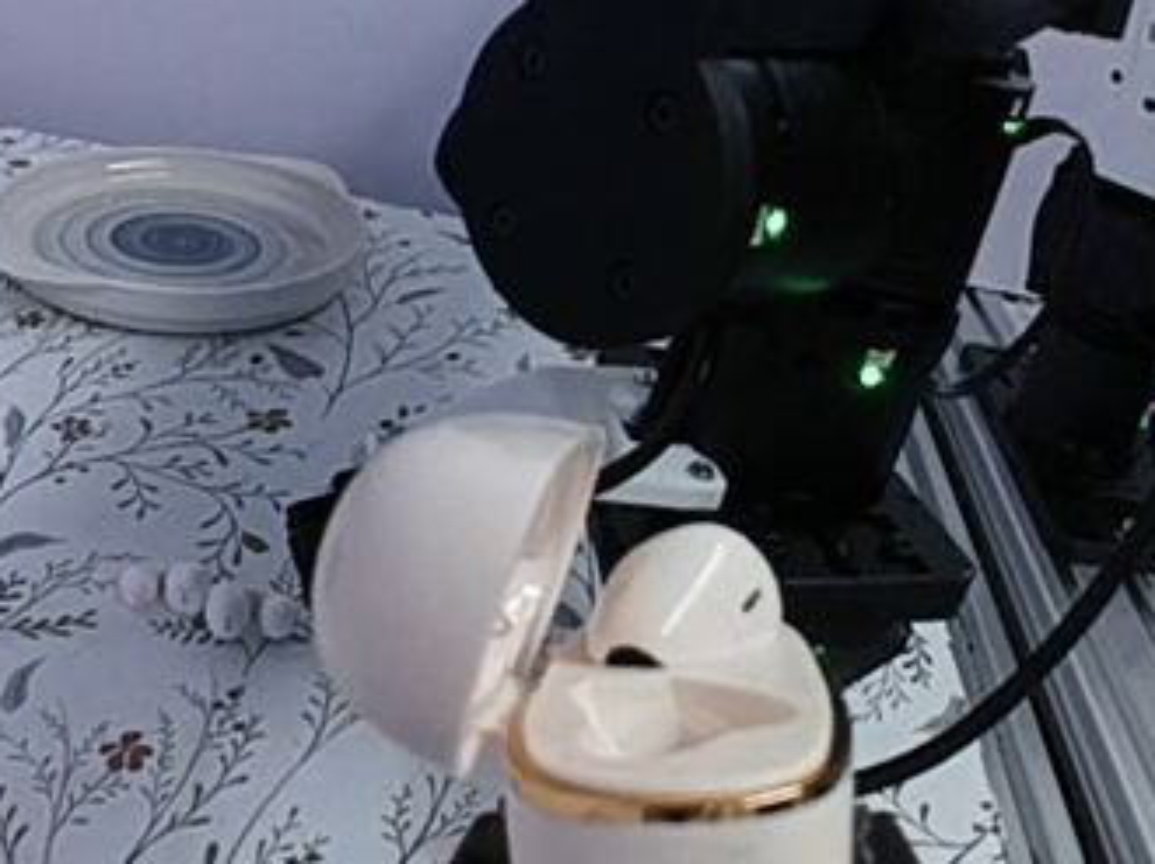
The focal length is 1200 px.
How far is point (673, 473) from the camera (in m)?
0.263
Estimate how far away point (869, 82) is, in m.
0.198
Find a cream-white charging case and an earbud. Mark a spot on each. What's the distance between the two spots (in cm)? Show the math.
Cream-white charging case: at (677, 816), depth ≈ 6.1 cm
Earbud: at (694, 592), depth ≈ 8.6 cm
Gap in the image plane ≈ 0.6 cm
Depth gap = 8.6 - 6.1 = 2.5 cm
Distance = √(gap in the image plane² + depth gap²) = √(0.6² + 2.5²) = 2.6 cm
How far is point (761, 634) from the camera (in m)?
0.083
